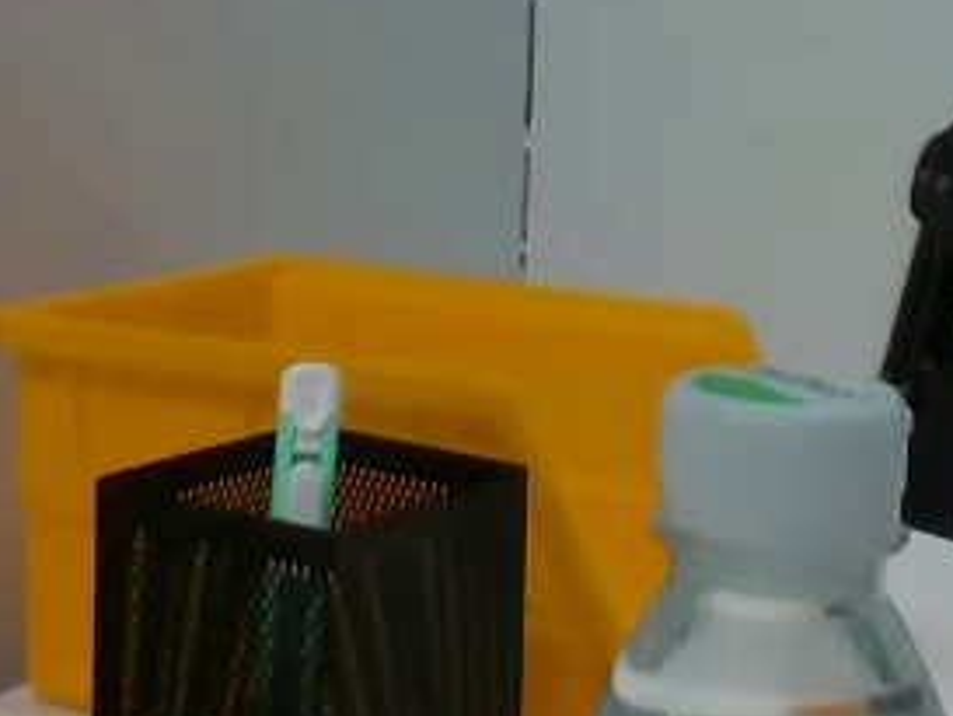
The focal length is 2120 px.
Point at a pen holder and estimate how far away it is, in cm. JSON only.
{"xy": [350, 654], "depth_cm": 45.1}
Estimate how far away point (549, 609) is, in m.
0.535
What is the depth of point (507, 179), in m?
0.970
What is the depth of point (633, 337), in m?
0.673
